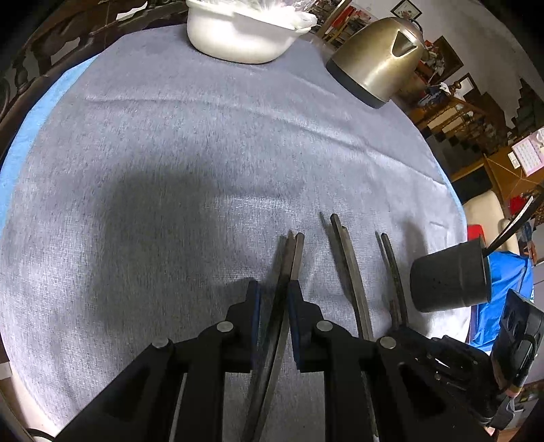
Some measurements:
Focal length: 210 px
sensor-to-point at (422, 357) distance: 118 millimetres
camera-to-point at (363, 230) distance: 196 millimetres
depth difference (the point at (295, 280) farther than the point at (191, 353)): 65 millimetres
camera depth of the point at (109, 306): 92 millimetres
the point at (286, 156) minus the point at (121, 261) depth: 80 millimetres
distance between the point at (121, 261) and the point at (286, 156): 160 millimetres
